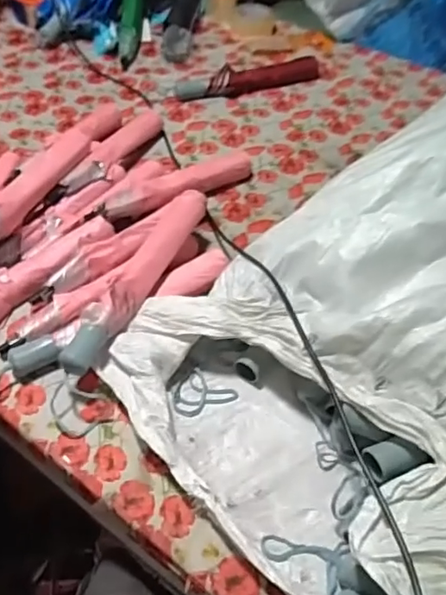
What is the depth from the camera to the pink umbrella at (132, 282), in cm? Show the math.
Opposite edges: (204, 195), (64, 368)
Real size across the line of sight: about 30.9 cm
Apparent size = sqrt((204 - 64)^2 + (368 - 195)^2) = 223 px
Focal length: about 540 px
Depth = focal length * real size / apparent size = 540 * 30.9 / 223 = 74.8 cm
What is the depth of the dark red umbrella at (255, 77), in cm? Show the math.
Opposite edges: (174, 87), (319, 71)
Real size across the line of sight: about 32.1 cm
Apparent size = sqrt((319 - 174)^2 + (87 - 71)^2) = 146 px
Depth = focal length * real size / apparent size = 540 * 32.1 / 146 = 118.7 cm
